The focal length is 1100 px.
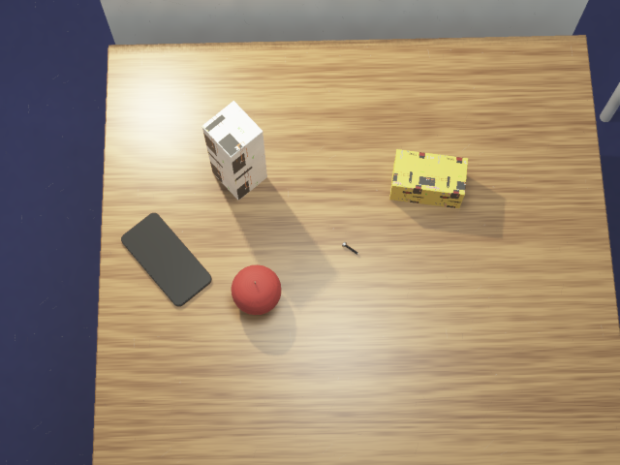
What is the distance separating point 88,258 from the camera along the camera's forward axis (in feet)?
8.652

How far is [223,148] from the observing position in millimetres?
1696

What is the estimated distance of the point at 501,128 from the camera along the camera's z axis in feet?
6.307

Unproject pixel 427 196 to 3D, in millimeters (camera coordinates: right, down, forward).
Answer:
(197, -61, 1839)

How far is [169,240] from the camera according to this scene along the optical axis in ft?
6.066

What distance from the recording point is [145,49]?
1970mm

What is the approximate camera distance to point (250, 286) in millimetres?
1755

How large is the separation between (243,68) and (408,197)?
38.2 cm

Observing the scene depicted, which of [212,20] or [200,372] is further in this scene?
[212,20]

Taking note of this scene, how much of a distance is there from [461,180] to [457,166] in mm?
26

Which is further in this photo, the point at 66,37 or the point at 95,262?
the point at 66,37

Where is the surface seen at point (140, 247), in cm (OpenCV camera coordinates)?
(-28.4, 2.5, 184.5)

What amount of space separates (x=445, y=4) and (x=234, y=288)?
2.184 feet

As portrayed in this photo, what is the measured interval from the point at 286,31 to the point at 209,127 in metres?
0.448

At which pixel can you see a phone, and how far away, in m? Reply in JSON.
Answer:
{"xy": [166, 259], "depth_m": 1.839}

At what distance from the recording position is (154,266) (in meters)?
1.834

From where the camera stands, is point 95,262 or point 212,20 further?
point 95,262

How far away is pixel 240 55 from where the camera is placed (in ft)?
6.452
